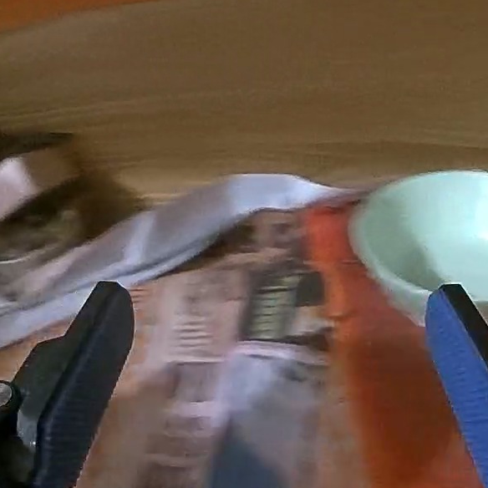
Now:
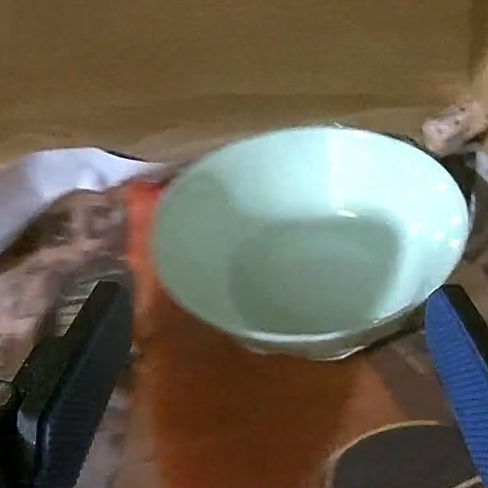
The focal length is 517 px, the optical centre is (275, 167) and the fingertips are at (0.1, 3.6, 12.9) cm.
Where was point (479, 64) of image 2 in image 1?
out of view
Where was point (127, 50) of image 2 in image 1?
[326, 100]
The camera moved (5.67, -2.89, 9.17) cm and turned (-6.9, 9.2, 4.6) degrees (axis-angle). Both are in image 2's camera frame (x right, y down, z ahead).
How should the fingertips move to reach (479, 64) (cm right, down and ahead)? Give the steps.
In image 1: out of view, so can't triangulate
Depth ≈ 28.0 cm
Right of the camera ≈ 11.9 cm
Down from the camera ≈ -6.0 cm
From the fingertips = (right, down, depth) − fingertips = (11.9, -6.0, 28.0) − (0.1, 3.6, 12.9) = (11.8, -9.6, 15.1) cm
Between the fingers? no
